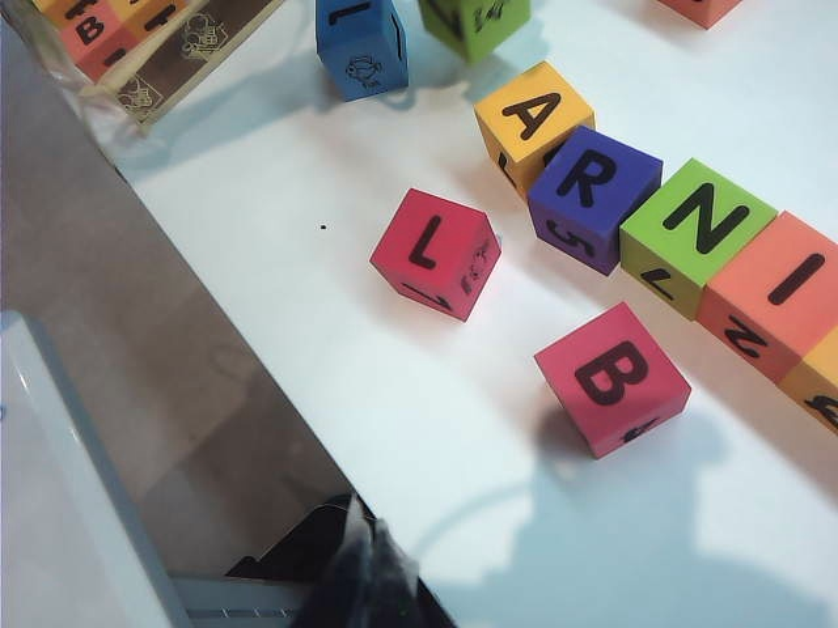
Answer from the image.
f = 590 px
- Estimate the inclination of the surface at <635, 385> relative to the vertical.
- approx. 89 degrees
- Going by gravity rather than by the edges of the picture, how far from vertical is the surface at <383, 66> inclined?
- approx. 0 degrees
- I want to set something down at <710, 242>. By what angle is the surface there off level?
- approx. 1 degree
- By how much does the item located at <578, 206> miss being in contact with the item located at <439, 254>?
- approx. 23mm
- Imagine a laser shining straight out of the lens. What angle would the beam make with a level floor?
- approx. 63 degrees
